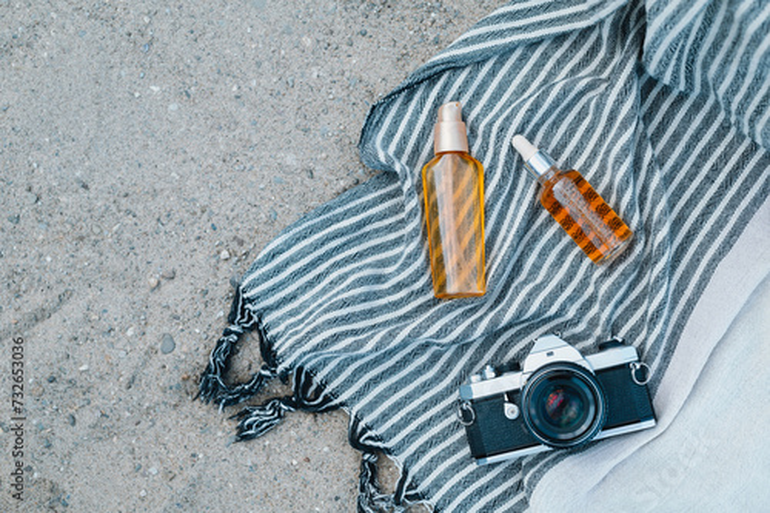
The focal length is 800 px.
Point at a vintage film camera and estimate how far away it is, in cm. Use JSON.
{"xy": [555, 401], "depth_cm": 56.5}
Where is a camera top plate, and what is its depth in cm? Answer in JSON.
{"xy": [541, 359], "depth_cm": 55.7}
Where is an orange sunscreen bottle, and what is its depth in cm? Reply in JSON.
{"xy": [455, 210], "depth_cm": 61.0}
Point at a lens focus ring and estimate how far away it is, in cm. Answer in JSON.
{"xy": [564, 405], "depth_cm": 56.5}
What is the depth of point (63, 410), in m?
0.661
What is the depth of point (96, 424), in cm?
66.0
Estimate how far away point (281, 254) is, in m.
0.644
